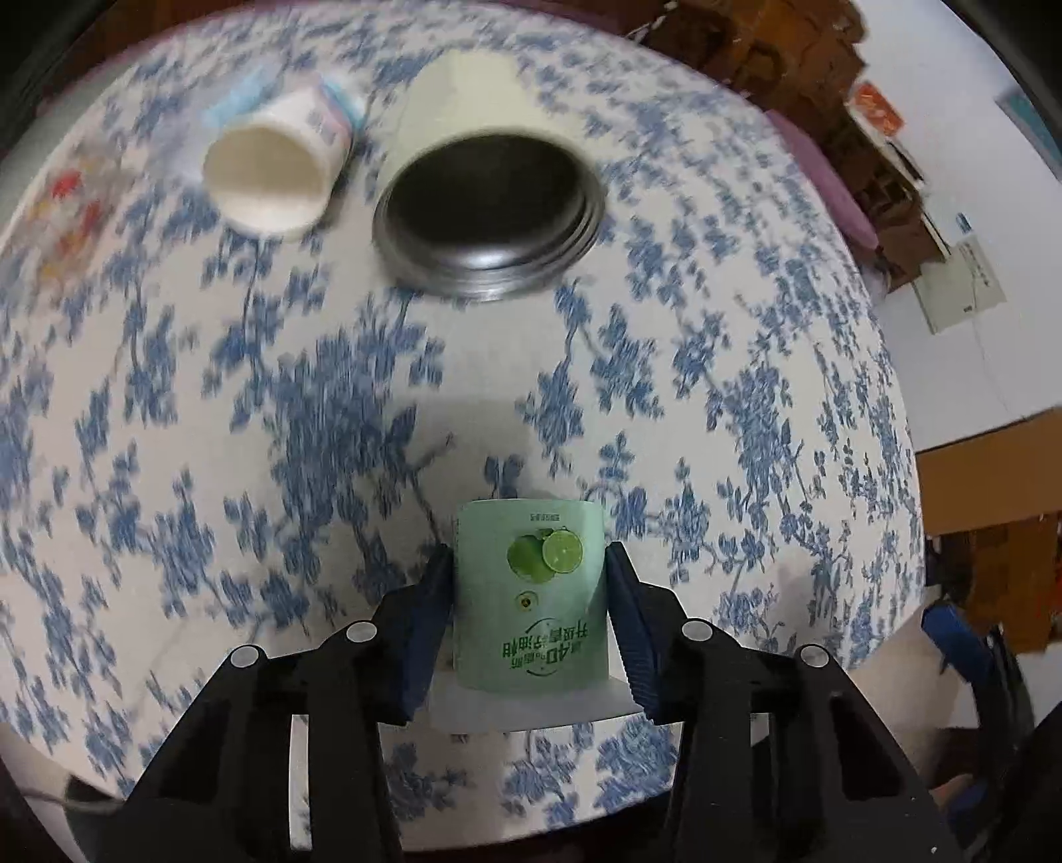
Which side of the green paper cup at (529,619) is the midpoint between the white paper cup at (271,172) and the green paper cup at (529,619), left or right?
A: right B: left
B
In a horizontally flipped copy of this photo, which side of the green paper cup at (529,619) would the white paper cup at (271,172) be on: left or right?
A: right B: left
A
